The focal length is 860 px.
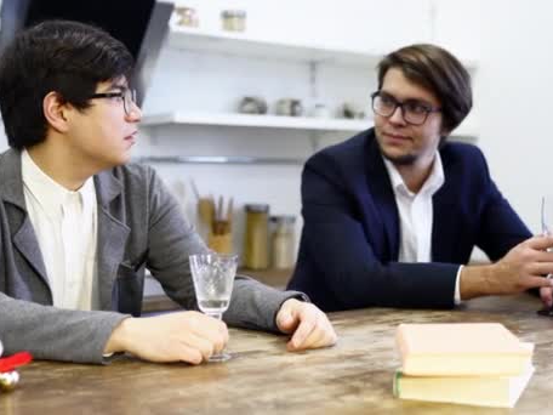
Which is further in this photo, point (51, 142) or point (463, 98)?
point (463, 98)

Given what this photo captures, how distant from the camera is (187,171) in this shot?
3725mm

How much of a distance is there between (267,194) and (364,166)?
169cm

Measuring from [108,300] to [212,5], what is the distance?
2.16 meters

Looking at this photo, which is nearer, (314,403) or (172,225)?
(314,403)

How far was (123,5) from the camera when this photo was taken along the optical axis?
3.03 m

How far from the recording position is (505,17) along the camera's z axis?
431 centimetres

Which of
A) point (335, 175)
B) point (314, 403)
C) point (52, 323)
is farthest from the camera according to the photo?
point (335, 175)

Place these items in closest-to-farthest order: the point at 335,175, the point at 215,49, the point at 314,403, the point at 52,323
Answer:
the point at 314,403 → the point at 52,323 → the point at 335,175 → the point at 215,49

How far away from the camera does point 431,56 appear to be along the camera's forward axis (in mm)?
2364

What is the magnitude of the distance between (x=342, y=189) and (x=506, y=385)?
45.8 inches

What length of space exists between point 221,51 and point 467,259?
171 cm

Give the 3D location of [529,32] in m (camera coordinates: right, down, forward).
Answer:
(1.23, -0.85, 4.17)

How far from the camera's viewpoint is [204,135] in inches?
149

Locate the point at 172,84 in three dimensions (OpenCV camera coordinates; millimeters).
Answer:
(-440, -522, 3661)

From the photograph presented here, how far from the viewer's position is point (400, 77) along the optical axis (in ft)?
7.84

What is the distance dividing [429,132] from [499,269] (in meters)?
0.59

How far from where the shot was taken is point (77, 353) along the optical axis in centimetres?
136

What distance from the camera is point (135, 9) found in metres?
3.05

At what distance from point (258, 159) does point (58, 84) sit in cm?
219

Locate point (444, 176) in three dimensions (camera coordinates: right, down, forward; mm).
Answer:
(482, -89, 2469)

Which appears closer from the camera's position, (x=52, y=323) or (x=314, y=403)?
(x=314, y=403)

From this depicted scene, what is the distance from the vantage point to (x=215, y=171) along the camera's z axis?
150 inches
